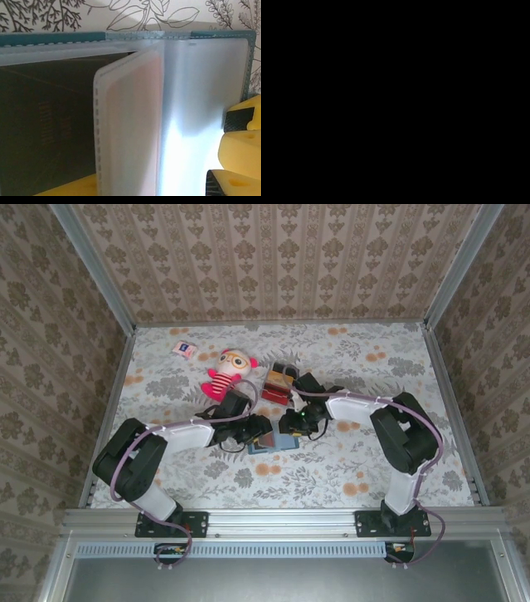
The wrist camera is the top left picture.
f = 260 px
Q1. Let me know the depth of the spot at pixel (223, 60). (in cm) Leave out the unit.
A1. 13.6

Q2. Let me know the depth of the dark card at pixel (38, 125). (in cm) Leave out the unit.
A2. 8.7

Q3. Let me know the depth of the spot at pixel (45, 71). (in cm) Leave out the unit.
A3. 8.4

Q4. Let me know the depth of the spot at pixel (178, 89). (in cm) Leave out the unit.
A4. 11.6

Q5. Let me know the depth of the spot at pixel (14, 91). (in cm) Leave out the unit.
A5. 8.1

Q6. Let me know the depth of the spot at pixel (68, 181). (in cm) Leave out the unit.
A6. 10.0

